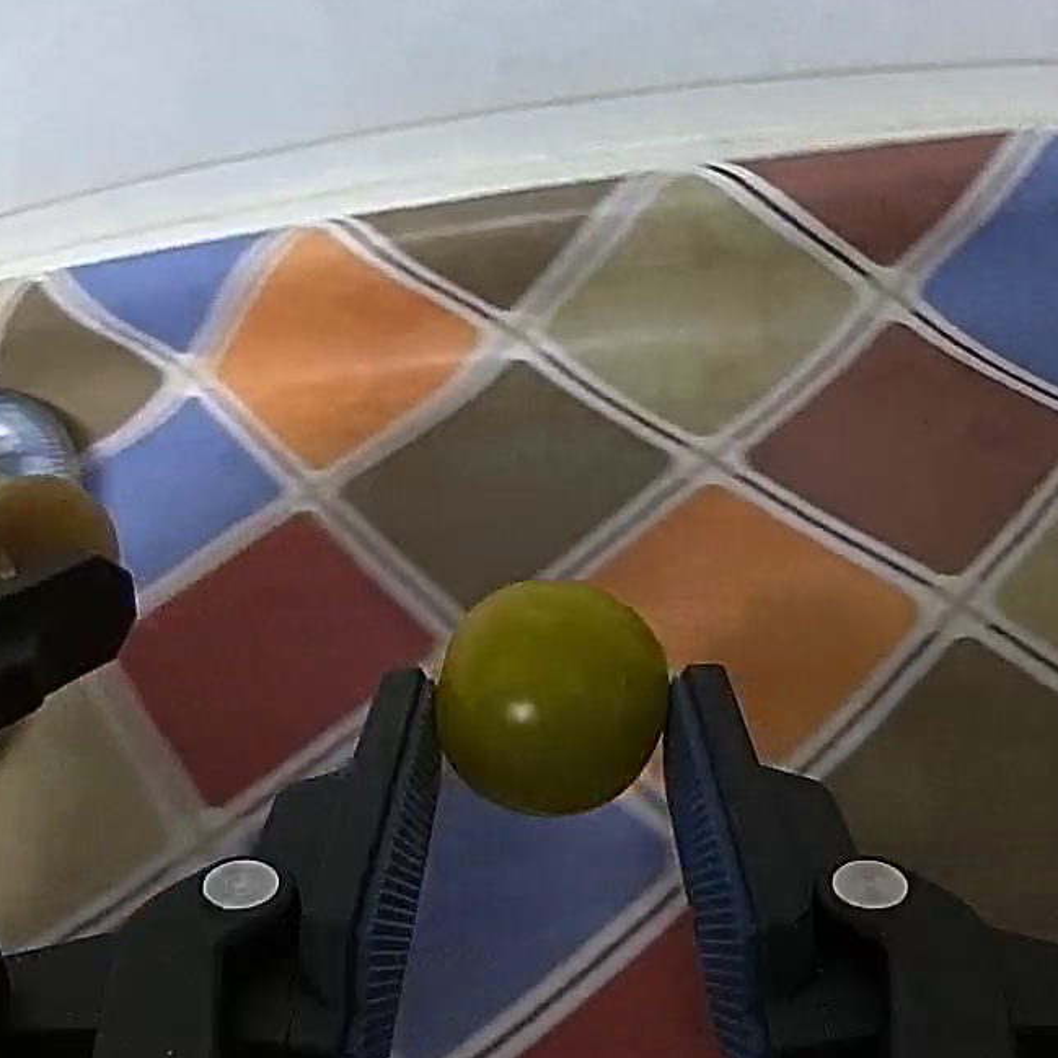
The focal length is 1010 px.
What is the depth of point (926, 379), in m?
0.262
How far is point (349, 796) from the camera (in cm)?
9.0
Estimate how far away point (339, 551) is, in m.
0.257
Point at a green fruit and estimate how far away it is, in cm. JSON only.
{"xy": [550, 688], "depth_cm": 10.8}
